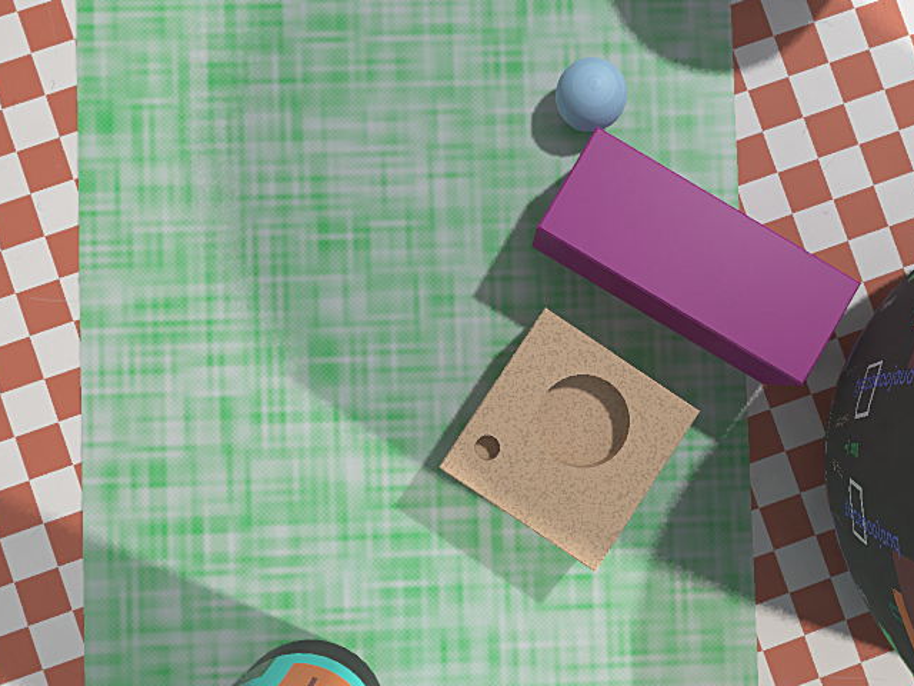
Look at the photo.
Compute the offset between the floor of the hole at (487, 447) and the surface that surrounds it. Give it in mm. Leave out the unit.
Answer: 7
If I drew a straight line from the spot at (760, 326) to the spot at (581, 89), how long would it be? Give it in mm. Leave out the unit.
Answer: 104
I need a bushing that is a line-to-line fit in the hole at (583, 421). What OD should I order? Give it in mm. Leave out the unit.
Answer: 32
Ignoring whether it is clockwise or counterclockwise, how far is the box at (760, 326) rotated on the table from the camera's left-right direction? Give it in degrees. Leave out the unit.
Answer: 31
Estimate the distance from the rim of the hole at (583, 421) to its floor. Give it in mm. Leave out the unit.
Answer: 9
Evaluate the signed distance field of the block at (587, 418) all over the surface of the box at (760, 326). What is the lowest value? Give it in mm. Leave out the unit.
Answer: 21
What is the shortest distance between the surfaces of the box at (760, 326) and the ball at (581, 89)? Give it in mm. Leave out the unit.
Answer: 7
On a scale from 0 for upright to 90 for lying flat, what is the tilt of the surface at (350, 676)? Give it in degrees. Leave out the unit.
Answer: 1
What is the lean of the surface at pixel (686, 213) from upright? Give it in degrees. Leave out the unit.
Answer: 90
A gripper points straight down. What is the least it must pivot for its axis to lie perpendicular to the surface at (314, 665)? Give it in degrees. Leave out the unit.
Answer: 90
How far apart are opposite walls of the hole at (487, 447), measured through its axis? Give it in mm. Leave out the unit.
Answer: 9
